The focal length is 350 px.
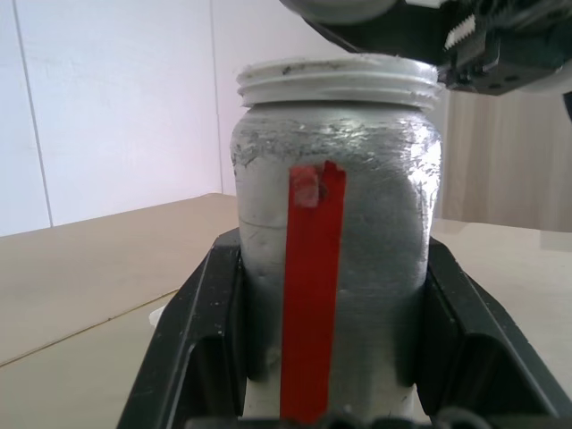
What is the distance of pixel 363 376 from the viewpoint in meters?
0.07

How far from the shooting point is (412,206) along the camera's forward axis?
2.46 inches

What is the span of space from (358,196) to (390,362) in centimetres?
3.4

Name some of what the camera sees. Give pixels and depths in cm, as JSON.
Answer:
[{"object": "red strip", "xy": [310, 295], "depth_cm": 6.1}]

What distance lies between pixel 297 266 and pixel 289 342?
0.01 meters

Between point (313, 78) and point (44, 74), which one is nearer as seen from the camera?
point (313, 78)

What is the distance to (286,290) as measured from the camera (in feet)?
0.20

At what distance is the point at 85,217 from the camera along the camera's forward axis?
0.65 m

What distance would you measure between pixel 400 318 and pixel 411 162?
30 millimetres

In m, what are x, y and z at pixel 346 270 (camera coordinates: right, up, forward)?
(0.010, -0.010, 0.063)

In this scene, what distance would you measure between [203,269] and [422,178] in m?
0.05

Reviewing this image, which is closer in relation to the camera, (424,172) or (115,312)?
(424,172)

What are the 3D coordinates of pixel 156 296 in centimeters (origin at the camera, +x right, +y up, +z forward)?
(-12.5, -7.7, 33.5)

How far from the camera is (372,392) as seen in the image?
0.07 meters

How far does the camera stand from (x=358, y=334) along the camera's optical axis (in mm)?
66

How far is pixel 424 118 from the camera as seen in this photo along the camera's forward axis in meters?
0.07

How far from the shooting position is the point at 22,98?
0.56 meters
